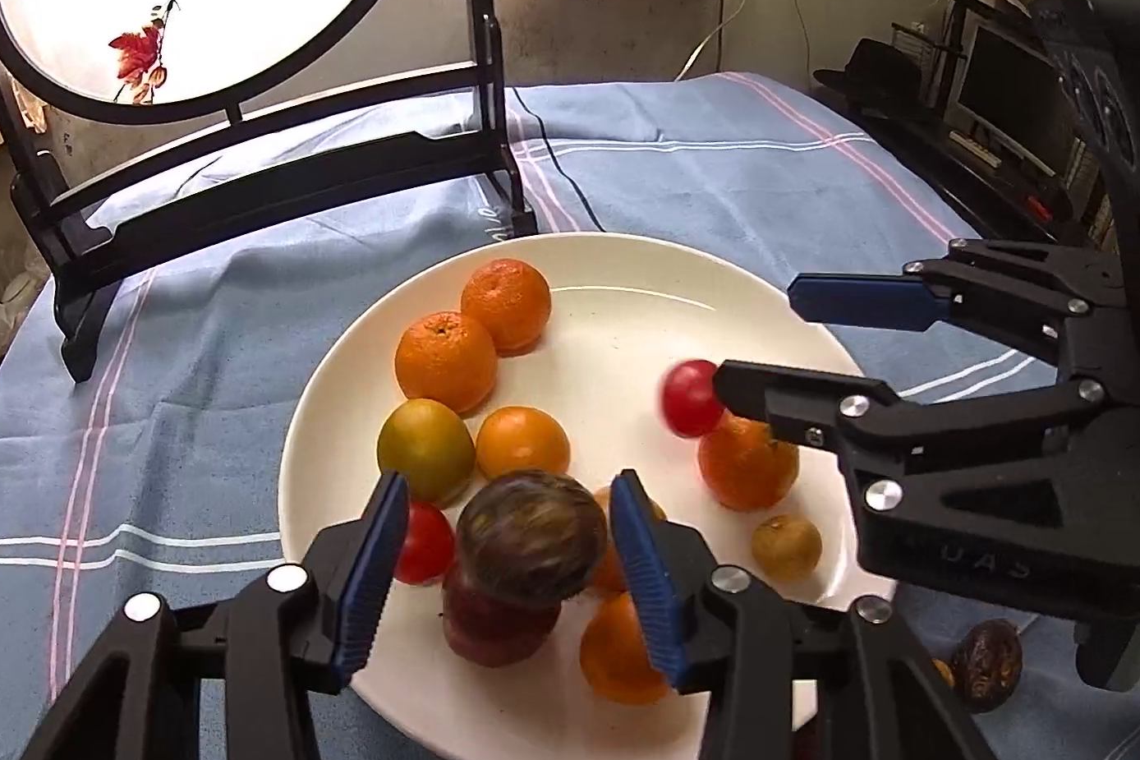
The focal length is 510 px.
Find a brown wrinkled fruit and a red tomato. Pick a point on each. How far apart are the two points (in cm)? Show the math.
Brown wrinkled fruit: pixel (530, 543), depth ~ 10.0 cm
Red tomato: pixel (690, 395), depth ~ 18.2 cm
Offset across the image ~ 6.9 cm
Depth offset = 18.2 - 10.0 = 8.2 cm
Distance = sqrt(offset across the image**2 + depth offset**2) = sqrt(6.9**2 + 8.2**2) = 10.7 cm
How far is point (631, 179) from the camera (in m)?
0.380
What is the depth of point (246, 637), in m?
0.062
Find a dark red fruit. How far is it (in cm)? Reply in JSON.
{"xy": [495, 624], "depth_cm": 13.3}
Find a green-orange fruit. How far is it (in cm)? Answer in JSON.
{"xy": [425, 449], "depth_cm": 17.9}
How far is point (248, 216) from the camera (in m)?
0.312
